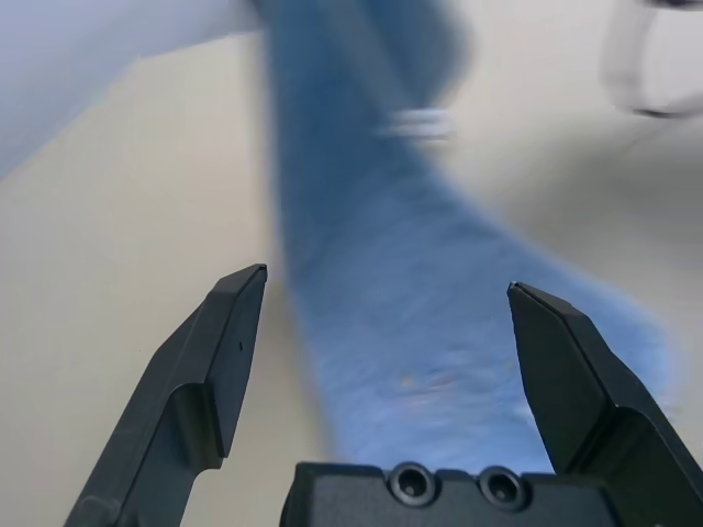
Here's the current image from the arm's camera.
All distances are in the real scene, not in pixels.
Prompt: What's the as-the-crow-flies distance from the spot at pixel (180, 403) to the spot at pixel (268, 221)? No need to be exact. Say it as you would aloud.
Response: eleven inches

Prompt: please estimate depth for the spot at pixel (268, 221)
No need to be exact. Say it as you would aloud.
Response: fourteen inches

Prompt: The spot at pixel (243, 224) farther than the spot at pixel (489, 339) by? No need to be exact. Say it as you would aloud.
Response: four inches

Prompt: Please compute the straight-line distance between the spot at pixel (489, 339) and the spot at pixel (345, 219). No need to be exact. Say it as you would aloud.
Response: six inches

